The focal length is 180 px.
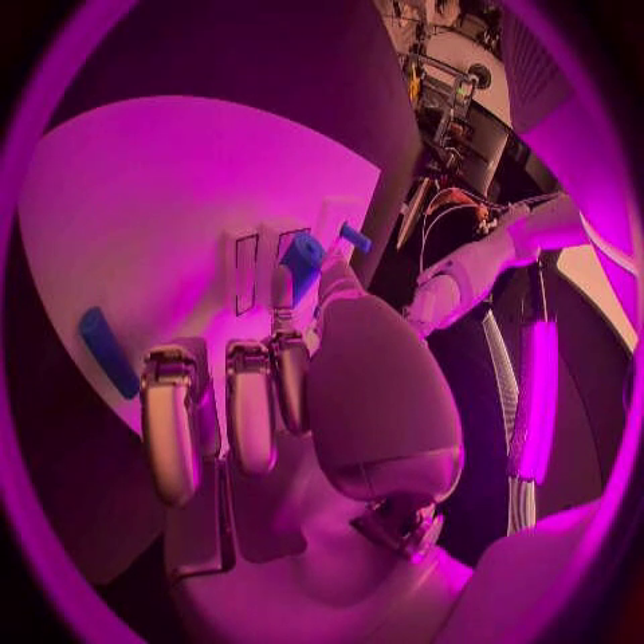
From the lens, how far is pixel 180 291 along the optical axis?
97mm

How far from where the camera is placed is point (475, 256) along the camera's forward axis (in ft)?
1.021

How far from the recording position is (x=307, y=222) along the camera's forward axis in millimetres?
178

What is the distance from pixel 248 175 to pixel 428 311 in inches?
13.40

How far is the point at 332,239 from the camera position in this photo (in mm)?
230

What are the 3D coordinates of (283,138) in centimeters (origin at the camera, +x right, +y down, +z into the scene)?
(-2.5, -10.5, 10.4)

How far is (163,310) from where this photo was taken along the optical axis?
9.0 centimetres

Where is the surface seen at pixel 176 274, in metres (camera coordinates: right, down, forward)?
(-0.087, -0.023, 0.089)

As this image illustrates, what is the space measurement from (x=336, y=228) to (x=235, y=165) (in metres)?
0.160

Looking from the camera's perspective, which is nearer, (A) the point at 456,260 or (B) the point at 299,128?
(B) the point at 299,128

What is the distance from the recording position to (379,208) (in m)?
0.360

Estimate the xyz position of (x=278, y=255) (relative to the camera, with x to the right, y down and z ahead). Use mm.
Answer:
(-32, -41, 137)

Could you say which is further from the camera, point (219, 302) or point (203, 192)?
point (219, 302)

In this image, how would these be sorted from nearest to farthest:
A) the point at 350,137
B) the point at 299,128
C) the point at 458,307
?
the point at 299,128, the point at 350,137, the point at 458,307

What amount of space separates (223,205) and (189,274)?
4.1cm

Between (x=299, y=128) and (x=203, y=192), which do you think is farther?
(x=299, y=128)

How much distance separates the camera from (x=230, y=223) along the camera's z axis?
107 millimetres

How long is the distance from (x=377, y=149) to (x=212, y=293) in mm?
280

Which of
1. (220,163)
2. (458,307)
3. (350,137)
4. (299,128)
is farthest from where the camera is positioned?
(458,307)

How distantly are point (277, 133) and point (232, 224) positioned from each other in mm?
60

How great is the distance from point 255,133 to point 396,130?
0.982 ft

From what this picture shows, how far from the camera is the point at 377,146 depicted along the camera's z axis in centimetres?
22.0

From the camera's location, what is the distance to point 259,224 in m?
0.126
